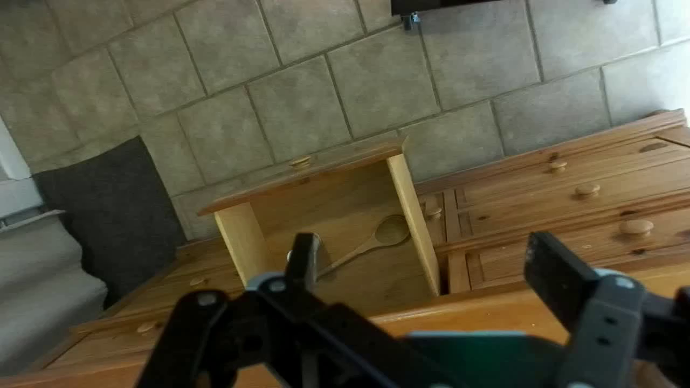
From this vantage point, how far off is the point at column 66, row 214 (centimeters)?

Looking through the camera, the point at column 66, row 214 is about 174.2cm away.

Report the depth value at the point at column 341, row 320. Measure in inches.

The depth of the point at column 341, row 320 is 3.7in.

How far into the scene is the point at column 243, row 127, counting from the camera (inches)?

The estimated depth of the point at column 243, row 127 from the camera is 57.4in.

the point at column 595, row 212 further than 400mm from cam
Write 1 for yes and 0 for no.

1

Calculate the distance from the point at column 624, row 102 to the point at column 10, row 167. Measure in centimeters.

A string stretched from the point at column 624, row 102 to the point at column 10, row 167 would measure 227.4cm.

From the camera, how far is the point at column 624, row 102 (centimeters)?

The range from the camera to the point at column 624, row 102 is 116.7cm.

